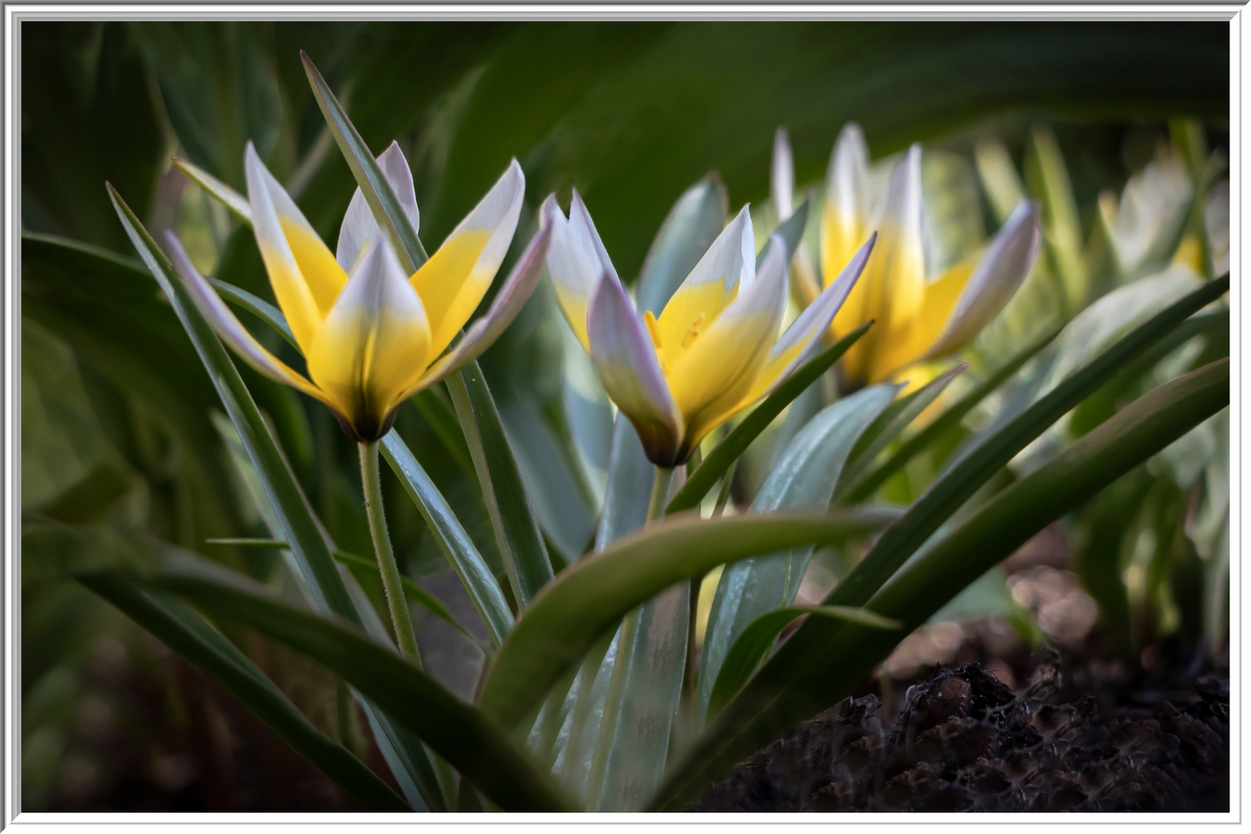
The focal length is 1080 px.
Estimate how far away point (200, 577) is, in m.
0.13
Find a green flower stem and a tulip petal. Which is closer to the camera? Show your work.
Green flower stem: at (385, 551), depth ≈ 16.8 cm
Tulip petal: at (889, 278), depth ≈ 22.1 cm
Comparison: 16.8 < 22.1
Closer: green flower stem
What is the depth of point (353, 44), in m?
0.28
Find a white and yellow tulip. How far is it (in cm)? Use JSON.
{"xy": [375, 296], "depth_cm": 14.9}
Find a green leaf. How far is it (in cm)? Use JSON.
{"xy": [278, 496], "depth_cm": 17.8}
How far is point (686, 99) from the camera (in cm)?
28.4
